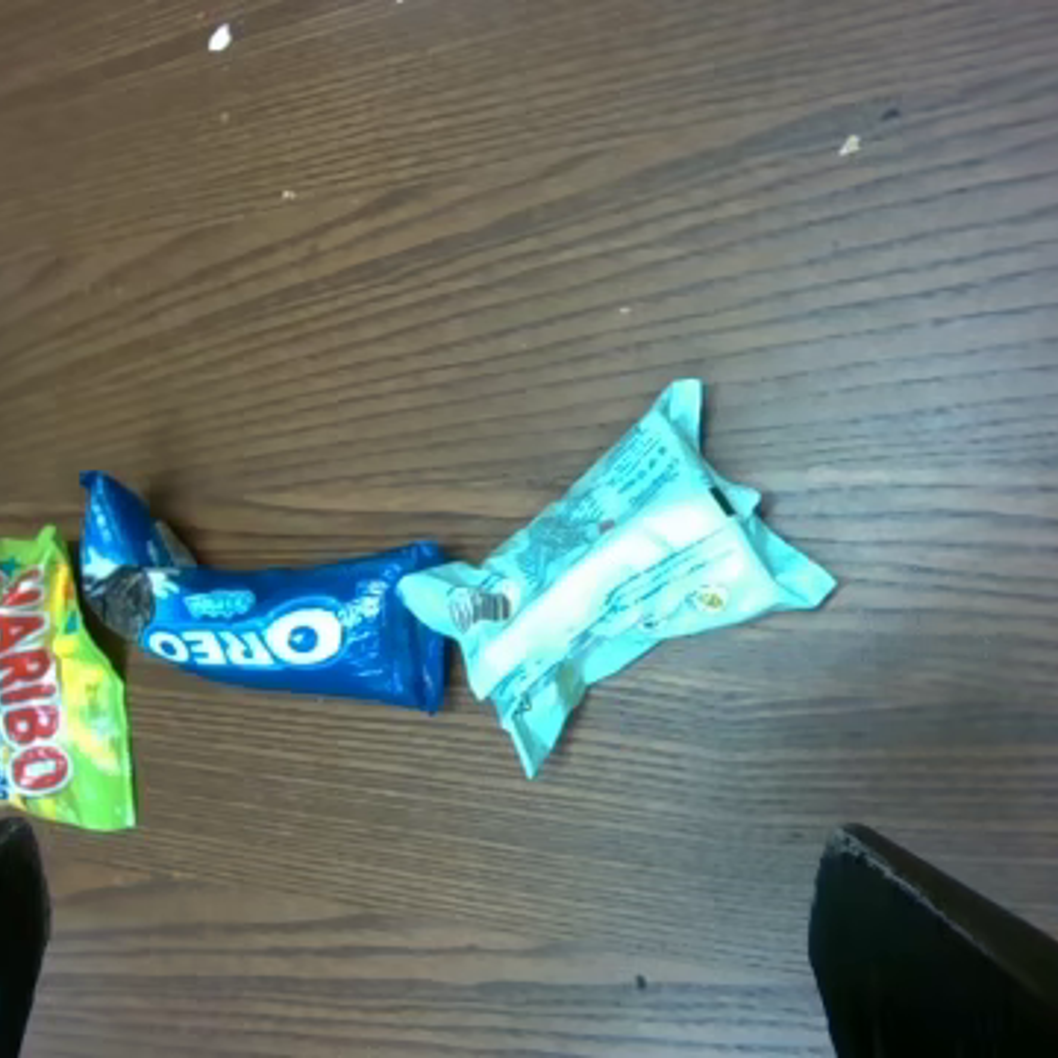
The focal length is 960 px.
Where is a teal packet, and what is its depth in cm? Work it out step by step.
Pixel: (650, 559)
Edges: (468, 681), (751, 491)
Size in the image = √((751 - 468)² + (681 - 491)²) = 341 px
Actual size ≈ 10.9 cm
Distance from the camera = focal length × actual size / size in the image = 960 × 10.9 / 341 = 30.7 cm
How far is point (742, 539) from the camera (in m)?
0.283
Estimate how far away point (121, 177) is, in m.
0.442
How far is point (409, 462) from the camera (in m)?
0.370
